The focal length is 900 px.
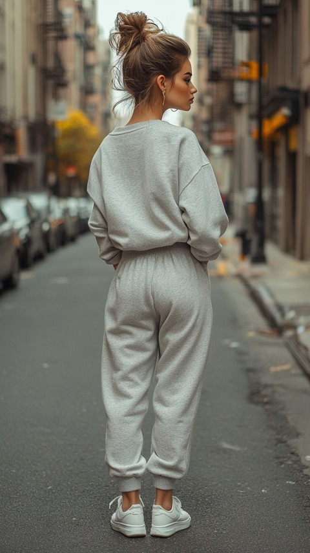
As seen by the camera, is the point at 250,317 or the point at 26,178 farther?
the point at 26,178

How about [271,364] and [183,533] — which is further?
[271,364]

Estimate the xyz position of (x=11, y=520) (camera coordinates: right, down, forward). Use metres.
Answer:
(-0.62, 1.06, 3.90)

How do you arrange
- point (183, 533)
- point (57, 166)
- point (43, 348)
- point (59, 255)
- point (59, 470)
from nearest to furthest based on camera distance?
1. point (183, 533)
2. point (59, 470)
3. point (43, 348)
4. point (59, 255)
5. point (57, 166)

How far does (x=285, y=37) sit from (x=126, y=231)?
20449mm

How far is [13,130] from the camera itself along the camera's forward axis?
136 feet

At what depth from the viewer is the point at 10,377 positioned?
7289mm

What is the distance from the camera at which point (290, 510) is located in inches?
159

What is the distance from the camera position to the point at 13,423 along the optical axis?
5727 mm

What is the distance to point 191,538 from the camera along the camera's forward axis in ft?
12.0

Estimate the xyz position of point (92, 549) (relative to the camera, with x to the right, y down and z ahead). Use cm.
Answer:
(-25, 108, 355)

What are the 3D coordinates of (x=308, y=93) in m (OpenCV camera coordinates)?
(3.18, -3.79, 18.67)

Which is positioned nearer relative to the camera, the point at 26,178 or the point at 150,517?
the point at 150,517

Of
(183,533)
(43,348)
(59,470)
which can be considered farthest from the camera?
(43,348)

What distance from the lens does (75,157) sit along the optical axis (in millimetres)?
67125

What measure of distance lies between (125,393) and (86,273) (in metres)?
14.3

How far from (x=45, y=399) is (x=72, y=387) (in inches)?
16.6

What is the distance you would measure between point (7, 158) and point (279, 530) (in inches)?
1589

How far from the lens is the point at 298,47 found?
20.1 meters

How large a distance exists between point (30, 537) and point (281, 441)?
6.67 ft

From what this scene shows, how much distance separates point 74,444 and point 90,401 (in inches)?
44.7

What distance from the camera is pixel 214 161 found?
2926 inches

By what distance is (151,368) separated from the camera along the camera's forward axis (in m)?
3.61
